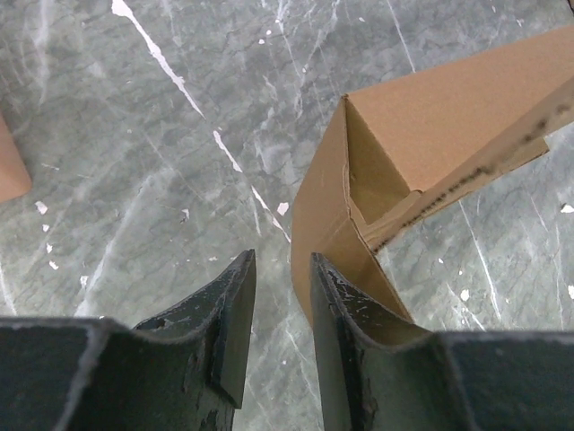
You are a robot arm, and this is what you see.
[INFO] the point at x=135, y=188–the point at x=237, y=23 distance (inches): 5.4
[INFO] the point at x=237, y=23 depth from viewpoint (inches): 9.6
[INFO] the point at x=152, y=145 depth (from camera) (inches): 8.0
